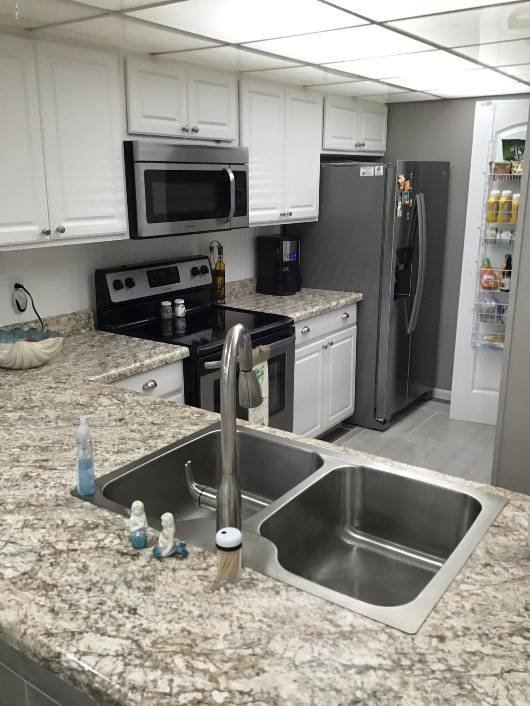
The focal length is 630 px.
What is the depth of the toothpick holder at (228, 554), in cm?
113.5
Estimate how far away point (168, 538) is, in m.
1.218
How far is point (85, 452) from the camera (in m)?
1.453
